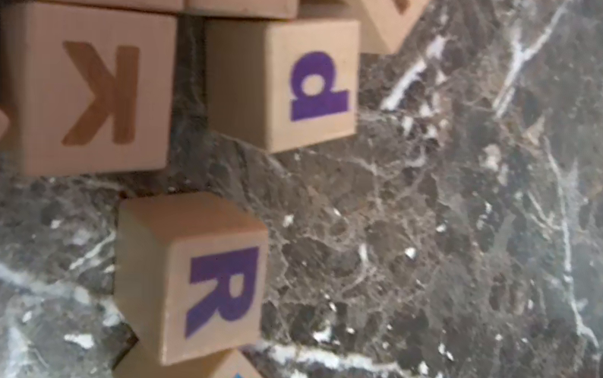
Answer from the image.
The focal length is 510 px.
Q1. How much more remote from the camera is the point at [433, 347] than the point at [3, 262]? Reply in plain English.
A1. 14.1 centimeters behind.

Q2. Say which is more distant from the camera: the point at [115, 0] or the point at [398, 106]. Reply in plain English.
A2. the point at [398, 106]

Q3. Let me know the depth of the point at [320, 50]. Reply in plain English.
A3. The camera is 12.5 centimeters from the point at [320, 50].

Q4. Out of the point at [138, 354] and the point at [380, 176], which is closer in? Reply in plain English.
A4. It's the point at [138, 354].

Q5. Find the real distance, not the image one, between the point at [380, 176] and the point at [3, 262]. Reply in plain English.
A5. About 13.3 centimeters apart.

